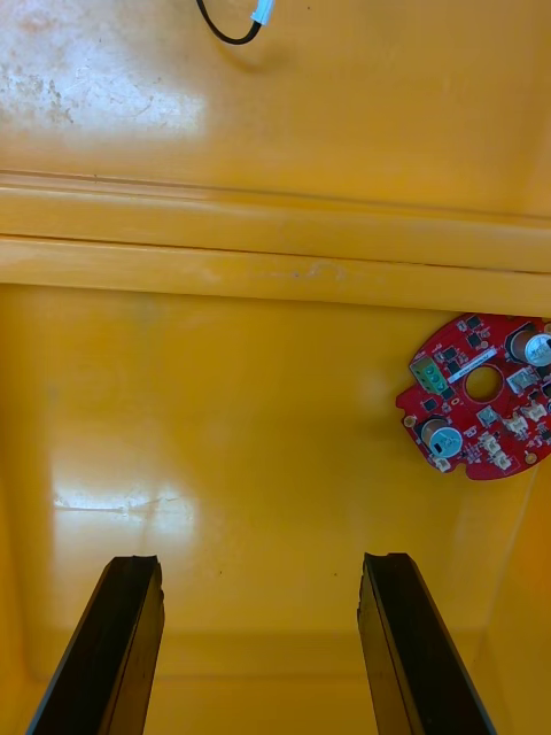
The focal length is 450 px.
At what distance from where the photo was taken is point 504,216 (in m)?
0.212

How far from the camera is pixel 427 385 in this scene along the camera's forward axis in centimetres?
22.5

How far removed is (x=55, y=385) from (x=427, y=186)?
8.06 inches

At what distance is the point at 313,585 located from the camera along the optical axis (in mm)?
279

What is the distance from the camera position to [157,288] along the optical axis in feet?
0.496

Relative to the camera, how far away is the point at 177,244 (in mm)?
147

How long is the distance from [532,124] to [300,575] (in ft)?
0.883

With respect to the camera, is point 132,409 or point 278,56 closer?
point 278,56

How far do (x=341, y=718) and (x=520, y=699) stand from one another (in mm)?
111

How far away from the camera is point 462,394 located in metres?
0.234

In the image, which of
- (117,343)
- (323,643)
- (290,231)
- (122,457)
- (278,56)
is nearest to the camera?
(290,231)

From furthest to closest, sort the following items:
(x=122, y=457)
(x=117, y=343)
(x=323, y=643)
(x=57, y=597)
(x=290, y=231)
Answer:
(x=323, y=643) → (x=57, y=597) → (x=122, y=457) → (x=117, y=343) → (x=290, y=231)

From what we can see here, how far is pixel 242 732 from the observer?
28.6 cm

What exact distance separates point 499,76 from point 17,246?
20.6 cm

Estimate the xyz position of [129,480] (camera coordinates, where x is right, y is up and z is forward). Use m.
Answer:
(-0.075, -0.069, 0.248)

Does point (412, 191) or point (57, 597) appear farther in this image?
point (57, 597)

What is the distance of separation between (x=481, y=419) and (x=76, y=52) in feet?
0.827

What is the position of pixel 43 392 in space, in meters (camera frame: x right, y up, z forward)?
(-0.113, -0.018, 0.229)

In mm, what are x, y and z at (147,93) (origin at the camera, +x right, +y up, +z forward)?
(-49, 111, 188)

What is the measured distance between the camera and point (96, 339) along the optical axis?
22.1 centimetres

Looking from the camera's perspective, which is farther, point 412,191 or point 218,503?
point 218,503

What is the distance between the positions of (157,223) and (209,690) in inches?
12.03

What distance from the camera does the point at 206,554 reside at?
10.51 inches
